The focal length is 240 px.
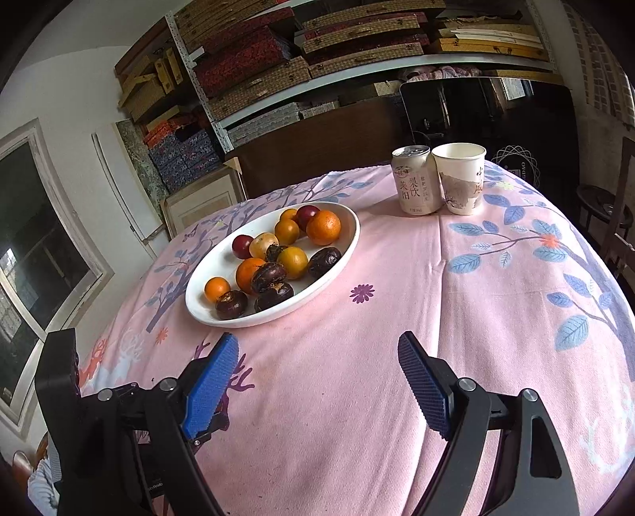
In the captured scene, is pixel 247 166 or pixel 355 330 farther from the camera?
pixel 247 166

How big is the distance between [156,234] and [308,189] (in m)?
1.33

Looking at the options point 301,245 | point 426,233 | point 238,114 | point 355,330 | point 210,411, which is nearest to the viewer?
point 210,411

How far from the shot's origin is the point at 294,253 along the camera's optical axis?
0.28 m

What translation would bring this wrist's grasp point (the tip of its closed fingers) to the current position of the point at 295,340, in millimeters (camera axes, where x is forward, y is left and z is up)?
(102, 25, -31)

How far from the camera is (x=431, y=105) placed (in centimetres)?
75.3

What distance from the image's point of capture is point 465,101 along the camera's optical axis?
27.43 inches

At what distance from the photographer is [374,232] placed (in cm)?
32.6

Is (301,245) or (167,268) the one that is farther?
(167,268)

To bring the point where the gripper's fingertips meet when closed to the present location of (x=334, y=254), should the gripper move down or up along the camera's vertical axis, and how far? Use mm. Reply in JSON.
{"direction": "up", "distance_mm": 53}

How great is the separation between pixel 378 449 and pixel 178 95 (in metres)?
1.78

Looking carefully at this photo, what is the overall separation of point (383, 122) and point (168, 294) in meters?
1.04

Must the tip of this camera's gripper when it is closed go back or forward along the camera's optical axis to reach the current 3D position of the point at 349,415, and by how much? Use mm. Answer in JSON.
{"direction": "forward", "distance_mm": 26}

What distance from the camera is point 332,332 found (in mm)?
223

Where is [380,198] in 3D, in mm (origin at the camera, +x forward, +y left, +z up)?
(398, -104, 123)

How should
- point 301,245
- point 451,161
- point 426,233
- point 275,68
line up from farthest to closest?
1. point 275,68
2. point 301,245
3. point 426,233
4. point 451,161

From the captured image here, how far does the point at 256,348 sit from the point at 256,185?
1.12 metres

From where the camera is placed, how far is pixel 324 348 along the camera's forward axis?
21.2 centimetres

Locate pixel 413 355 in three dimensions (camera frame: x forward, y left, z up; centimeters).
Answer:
(9.5, -4.0, -3.6)

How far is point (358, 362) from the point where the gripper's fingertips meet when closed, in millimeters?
78

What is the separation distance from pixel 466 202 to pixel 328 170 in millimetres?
931

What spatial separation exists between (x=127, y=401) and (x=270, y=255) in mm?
255

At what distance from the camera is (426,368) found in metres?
0.08

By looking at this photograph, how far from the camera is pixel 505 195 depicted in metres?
0.27

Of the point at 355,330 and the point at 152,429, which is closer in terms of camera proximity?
the point at 152,429

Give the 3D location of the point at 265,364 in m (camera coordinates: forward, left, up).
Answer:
(0.217, 0.051, -0.090)

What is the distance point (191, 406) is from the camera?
64mm
